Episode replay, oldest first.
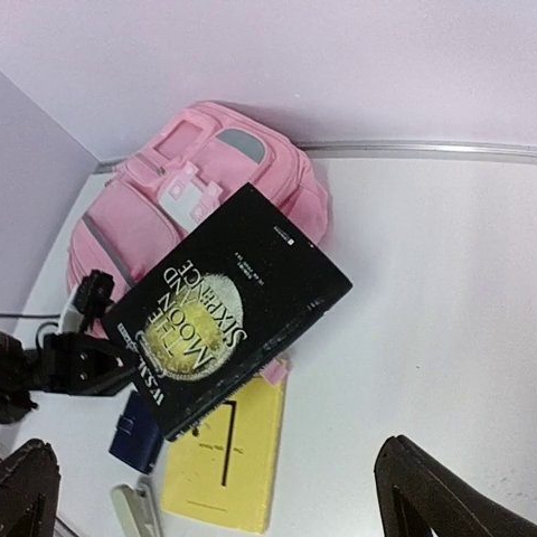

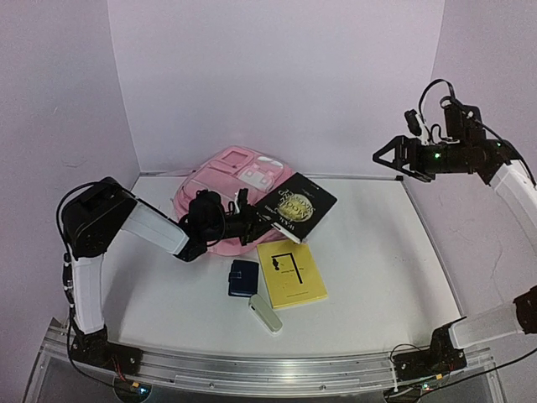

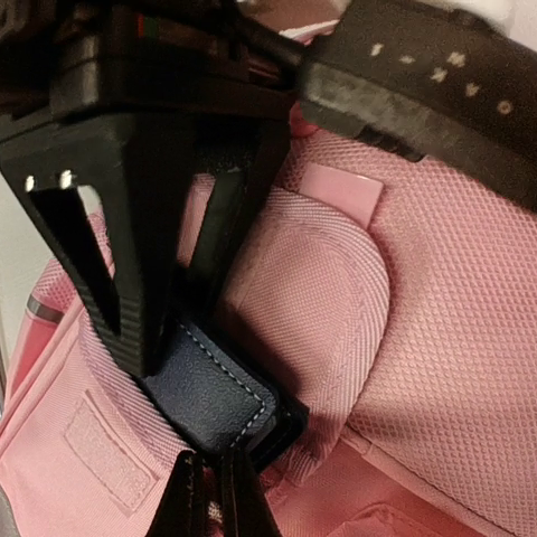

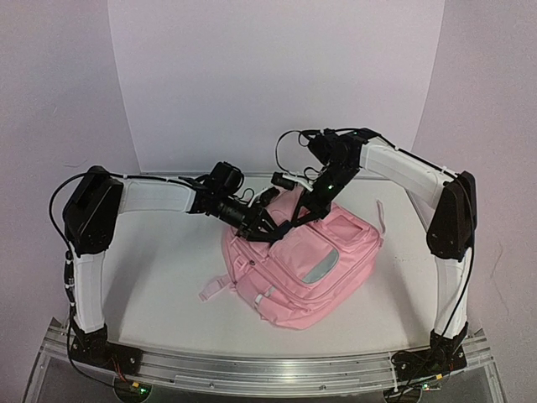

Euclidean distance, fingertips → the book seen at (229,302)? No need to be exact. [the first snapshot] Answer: roughly 10 inches
